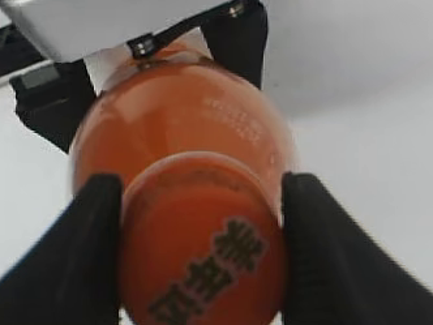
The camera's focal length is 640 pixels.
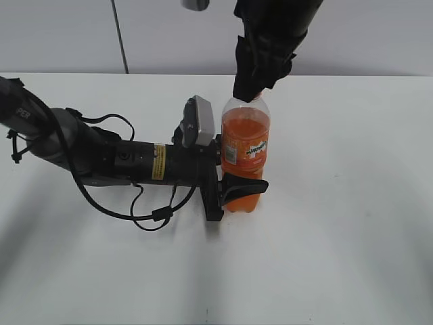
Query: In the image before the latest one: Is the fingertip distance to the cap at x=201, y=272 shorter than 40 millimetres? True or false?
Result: true
